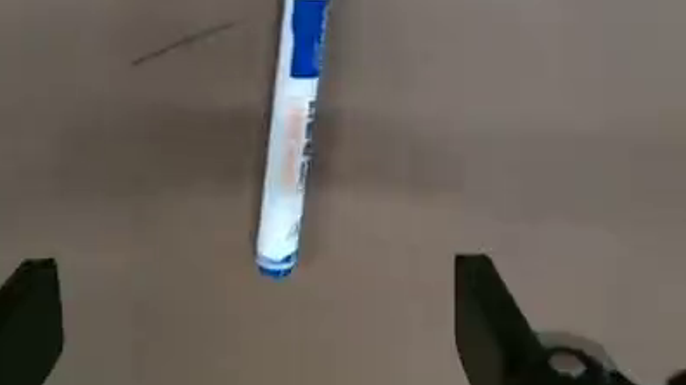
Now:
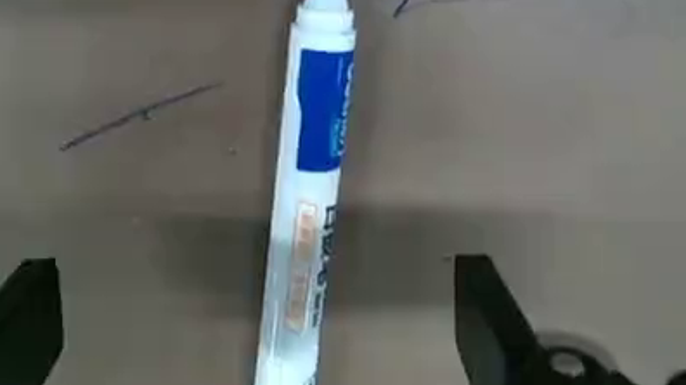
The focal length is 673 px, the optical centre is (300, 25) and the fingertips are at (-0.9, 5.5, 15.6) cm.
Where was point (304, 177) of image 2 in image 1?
[294, 84]
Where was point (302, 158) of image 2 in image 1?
[293, 71]
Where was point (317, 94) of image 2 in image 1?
[304, 28]
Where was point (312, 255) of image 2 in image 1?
[299, 136]
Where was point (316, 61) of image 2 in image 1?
[304, 5]
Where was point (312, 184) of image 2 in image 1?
[300, 88]
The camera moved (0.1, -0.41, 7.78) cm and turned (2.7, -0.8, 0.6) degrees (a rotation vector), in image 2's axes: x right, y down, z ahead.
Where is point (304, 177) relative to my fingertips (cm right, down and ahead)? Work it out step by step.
Same point in image 1: (294, 84)
Lens distortion: small
Without the rotation = (294, 84) rotated by (-2.7, 0.8, -0.6) degrees = (304, 116)
Disparity in y = 116 - 177 = -61 px
Pixels from centre = 116 - 25 = 91 px
Depth = (focal length · move down - pixels from centre · move ahead) / disparity = (673 · (-0.41) - 91 · 7.78) / (-61) = (-275.93 - 707.98) / (-61) = -983.91 / (-61) = 16.1 cm
Right of the camera = (x - centre x) · depth / focal length = (304 - 300) · 16.1 / 673 = 0.1 cm
Down from the camera = (y - centre y) · depth / focal length = (177 - 25) · 16.1 / 673 = 3.6 cm
Offset = (right, down, depth) - fingertips = (0.1, 3.6, 16.1) - (-0.9, 5.5, 15.6) = (1.0, -1.9, 0.5) cm
Would closing now pinch that exact spot? maybe
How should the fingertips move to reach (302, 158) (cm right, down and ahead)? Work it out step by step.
Same point in image 1: (293, 71)
Lens distortion: small
Without the rotation = (293, 71) rotated by (-2.7, 0.8, -0.6) degrees = (303, 103)
Disparity in y = 103 - 158 = -55 px
Pixels from centre = 103 - 25 = 78 px
Depth = (focal length · move down - pixels from centre · move ahead) / disparity = (673 · (-0.41) - 78 · 7.78) / (-55) = (-275.93 - 606.84) / (-55) = -882.77 / (-55) = 16.1 cm
Right of the camera = (x - centre x) · depth / focal length = (302 - 300) · 16.1 / 673 = 0.0 cm
Down from the camera = (y - centre y) · depth / focal length = (158 - 25) · 16.1 / 673 = 3.2 cm
Offset = (right, down, depth) - fingertips = (0.0, 3.2, 16.1) - (-0.9, 5.5, 15.6) = (0.9, -2.3, 0.5) cm
Would closing now pinch that exact spot? no
